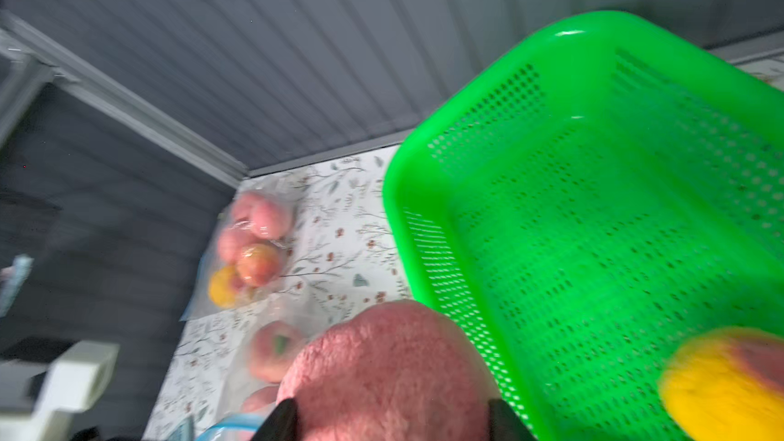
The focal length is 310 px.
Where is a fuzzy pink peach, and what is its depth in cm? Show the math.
Position in the image: (390, 386)
Endpoints: (298, 410), (488, 410)
Apparent size = 488 - 298 = 190 px
Physical size: about 5.2 cm
Distance from the camera = focal length * physical size / apparent size = 310 * 5.2 / 190 = 8.5 cm
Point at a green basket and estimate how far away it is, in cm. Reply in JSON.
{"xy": [615, 197], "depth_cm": 29.6}
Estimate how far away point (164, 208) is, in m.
0.688
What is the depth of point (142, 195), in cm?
65.5
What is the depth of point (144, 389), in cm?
65.2
